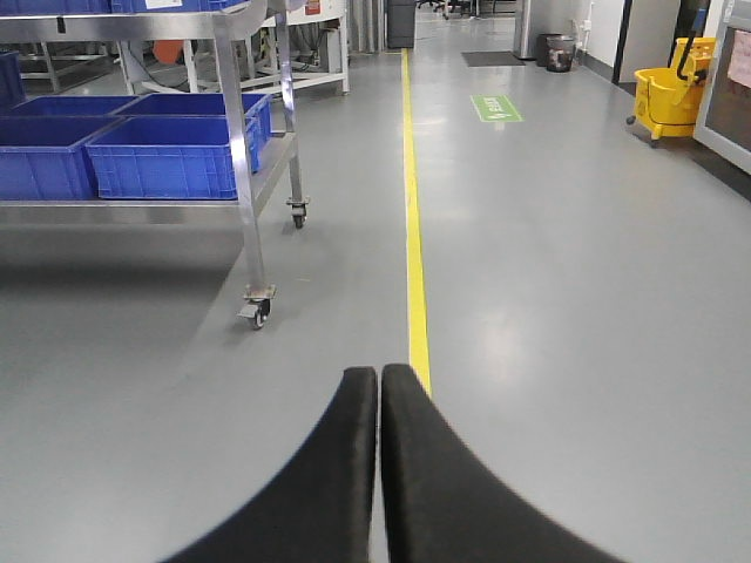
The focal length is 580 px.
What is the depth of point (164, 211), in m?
1.66
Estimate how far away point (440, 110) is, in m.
4.14
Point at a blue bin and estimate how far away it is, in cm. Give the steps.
Location: (149, 157)
Edge pixels: (90, 158), (230, 158)
Span in the image = 230 - 90 = 140 px
Physical span ≈ 40.4 cm
Depth = focal length * physical span / span in the image = 580 * 40.4 / 140 = 167.4 cm
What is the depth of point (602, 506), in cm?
119.8
